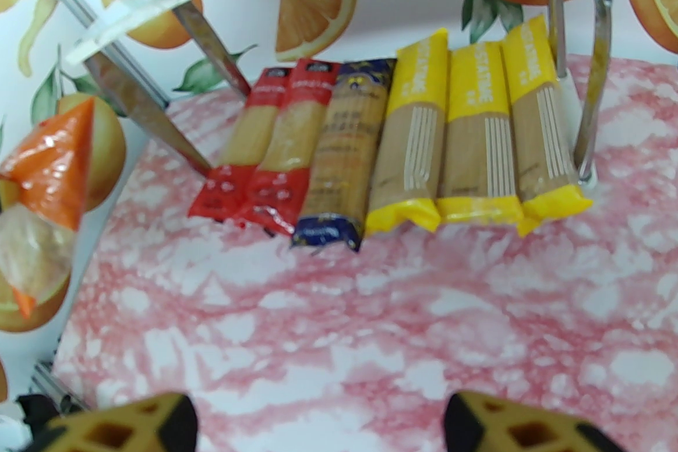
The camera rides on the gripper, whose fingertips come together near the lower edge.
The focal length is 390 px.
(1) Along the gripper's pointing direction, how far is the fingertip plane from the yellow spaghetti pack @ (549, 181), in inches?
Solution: About 8.8 inches, forward only.
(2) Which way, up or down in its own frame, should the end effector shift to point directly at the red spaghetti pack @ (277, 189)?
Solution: Move down.
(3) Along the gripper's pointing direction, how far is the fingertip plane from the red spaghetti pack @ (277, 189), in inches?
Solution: About 13.7 inches, forward only.
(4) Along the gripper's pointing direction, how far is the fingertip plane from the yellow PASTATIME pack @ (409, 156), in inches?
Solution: About 11.8 inches, forward only.
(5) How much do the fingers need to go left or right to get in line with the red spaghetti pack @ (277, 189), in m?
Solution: It's 0.049 metres to the left.
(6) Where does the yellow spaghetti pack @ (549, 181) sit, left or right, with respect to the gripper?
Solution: For the yellow spaghetti pack @ (549, 181), it's right.
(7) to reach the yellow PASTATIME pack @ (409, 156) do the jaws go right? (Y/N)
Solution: Y
